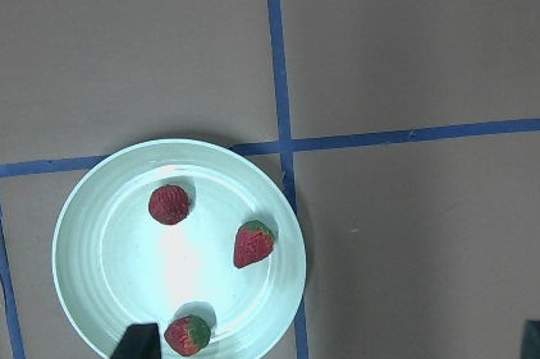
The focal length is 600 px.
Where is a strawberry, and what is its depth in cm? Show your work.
Pixel: (254, 238)
Opposite edges: (254, 221), (254, 262)
Size in pixels = 262 - 221 = 41 px
Real size ~ 3.2 cm
Depth = focal length * real size / size in pixels = 600 * 3.2 / 41 = 46.8 cm
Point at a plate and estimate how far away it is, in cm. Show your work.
Pixel: (128, 270)
Opposite edges: (62, 212), (298, 306)
Size in pixels = sqrt((298 - 62)**2 + (306 - 212)**2) = 254 px
Real size ~ 19.7 cm
Depth = focal length * real size / size in pixels = 600 * 19.7 / 254 = 46.5 cm
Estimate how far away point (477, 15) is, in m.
0.455
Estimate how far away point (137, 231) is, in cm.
47.7
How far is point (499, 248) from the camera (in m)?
0.486
